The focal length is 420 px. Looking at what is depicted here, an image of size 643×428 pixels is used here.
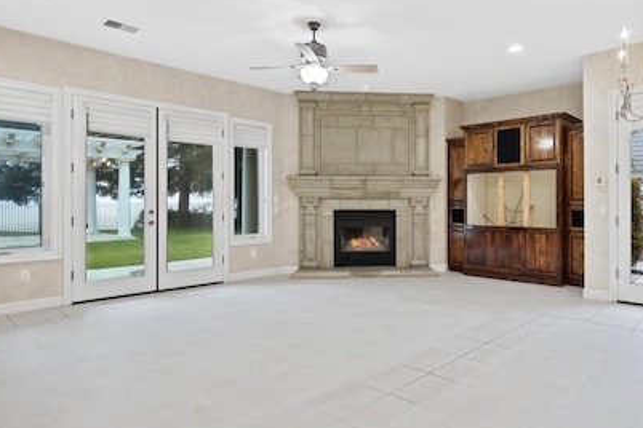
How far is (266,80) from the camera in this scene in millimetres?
6962

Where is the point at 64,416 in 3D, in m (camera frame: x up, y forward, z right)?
(-1.19, 2.81, -1.47)

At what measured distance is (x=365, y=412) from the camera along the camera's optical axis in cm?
255

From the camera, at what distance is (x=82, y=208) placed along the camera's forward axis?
5.87 metres

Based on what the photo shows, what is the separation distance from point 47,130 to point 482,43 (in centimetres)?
539

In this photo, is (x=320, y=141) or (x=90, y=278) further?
(x=320, y=141)

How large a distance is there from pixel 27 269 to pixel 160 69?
3.04 metres

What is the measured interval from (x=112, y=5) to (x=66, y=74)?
156 centimetres

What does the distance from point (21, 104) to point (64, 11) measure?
52.8 inches

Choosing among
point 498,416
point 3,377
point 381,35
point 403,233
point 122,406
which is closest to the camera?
point 498,416

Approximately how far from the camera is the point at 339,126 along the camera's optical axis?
25.1 ft

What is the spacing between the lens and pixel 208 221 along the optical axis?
273 inches

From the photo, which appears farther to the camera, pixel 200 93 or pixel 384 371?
pixel 200 93

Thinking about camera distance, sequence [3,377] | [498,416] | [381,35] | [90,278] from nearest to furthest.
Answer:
1. [498,416]
2. [3,377]
3. [381,35]
4. [90,278]

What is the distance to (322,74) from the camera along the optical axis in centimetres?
460

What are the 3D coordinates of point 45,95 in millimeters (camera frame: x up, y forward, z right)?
(1425, 5610, -3190)

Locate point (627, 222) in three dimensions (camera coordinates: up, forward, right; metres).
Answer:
(-0.11, 4.67, 3.78)

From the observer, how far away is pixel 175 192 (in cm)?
661

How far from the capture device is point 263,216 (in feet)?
25.0

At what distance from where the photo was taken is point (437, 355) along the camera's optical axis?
339 cm

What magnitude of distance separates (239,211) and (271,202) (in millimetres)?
555

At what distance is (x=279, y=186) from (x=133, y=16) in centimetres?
347

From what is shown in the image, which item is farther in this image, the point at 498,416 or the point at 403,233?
the point at 403,233
